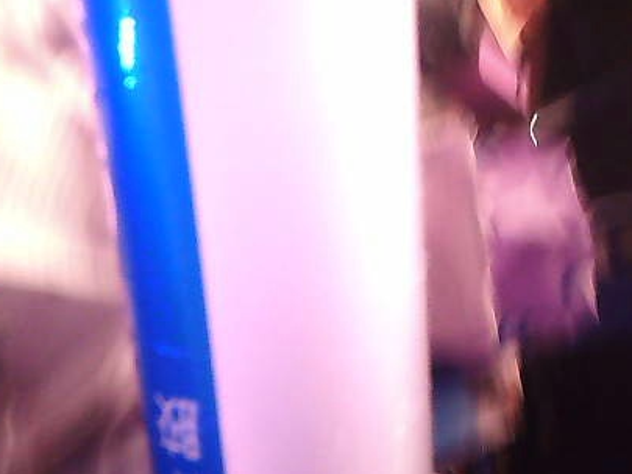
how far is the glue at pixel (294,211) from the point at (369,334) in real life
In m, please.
0.015 m

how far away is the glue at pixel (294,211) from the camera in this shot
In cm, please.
6.6 cm from the camera.

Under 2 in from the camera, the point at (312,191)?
No

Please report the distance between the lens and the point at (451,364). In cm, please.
The point at (451,364) sits about 33.5 cm away.

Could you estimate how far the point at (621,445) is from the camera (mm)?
Somewhere near 540 mm.

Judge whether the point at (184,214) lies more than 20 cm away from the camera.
No

